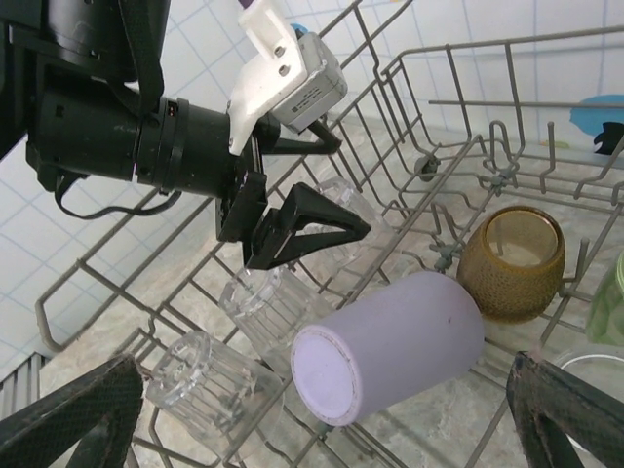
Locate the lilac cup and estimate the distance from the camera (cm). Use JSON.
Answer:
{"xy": [390, 341], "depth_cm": 22.4}

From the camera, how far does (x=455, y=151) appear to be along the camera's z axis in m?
0.534

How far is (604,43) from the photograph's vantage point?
361 mm

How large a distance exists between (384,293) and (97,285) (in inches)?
25.80

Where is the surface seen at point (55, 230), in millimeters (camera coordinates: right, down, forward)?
(-452, -7, 654)

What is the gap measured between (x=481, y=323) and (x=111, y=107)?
10.80 inches

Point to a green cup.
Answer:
(611, 302)

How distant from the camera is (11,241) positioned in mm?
624

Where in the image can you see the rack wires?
[512,84]

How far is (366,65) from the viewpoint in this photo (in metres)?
0.641

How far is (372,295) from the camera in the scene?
263mm

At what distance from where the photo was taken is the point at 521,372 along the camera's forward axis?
8.8 cm

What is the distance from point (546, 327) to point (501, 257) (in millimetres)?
104

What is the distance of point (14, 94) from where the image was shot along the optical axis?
186mm

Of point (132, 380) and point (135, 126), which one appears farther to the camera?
point (135, 126)

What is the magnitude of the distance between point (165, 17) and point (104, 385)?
0.192m

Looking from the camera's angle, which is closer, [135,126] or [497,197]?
[135,126]

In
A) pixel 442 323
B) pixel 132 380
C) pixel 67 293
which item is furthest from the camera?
pixel 67 293

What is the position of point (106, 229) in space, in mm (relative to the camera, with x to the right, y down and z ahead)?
(-387, -9, 702)

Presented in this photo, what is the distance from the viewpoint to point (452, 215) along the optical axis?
17.95 inches
